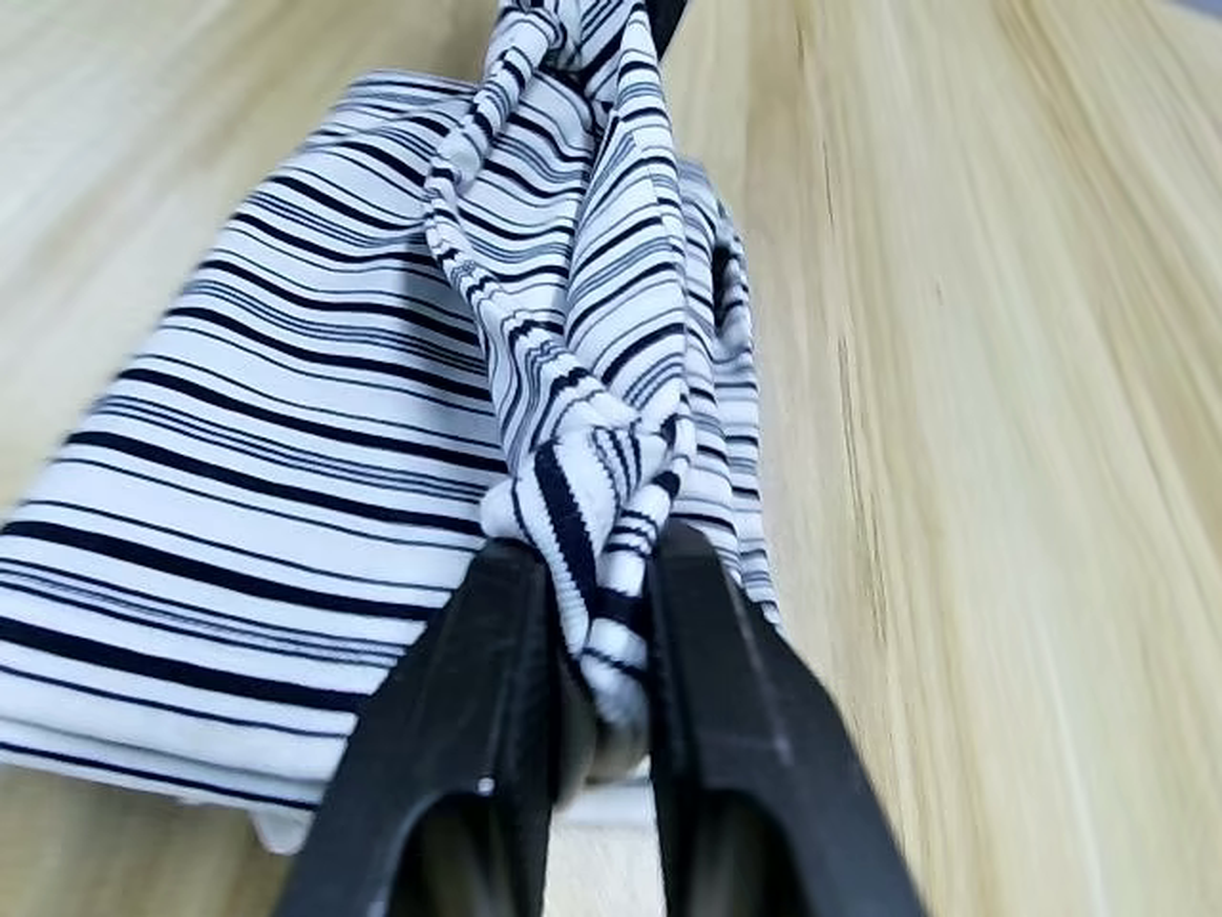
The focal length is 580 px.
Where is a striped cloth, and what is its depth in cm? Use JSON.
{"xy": [434, 386], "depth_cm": 15.3}
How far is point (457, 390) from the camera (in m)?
0.154
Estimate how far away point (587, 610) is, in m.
0.072
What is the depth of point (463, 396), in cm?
15.3
